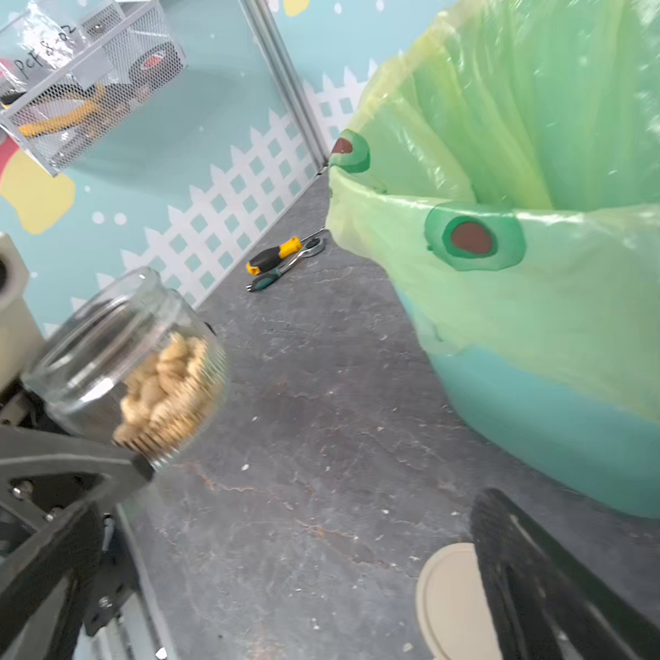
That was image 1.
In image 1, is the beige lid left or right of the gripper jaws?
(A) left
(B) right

(B) right

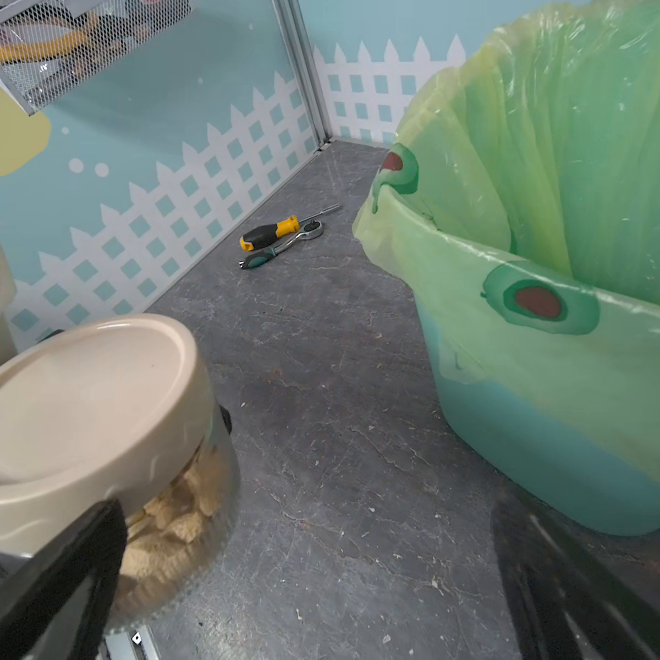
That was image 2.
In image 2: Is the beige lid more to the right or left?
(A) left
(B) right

(A) left

